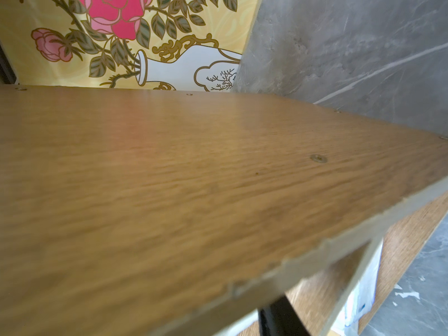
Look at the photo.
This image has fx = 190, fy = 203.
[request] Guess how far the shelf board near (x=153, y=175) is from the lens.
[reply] 0.071 m
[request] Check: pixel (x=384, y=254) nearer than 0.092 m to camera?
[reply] No
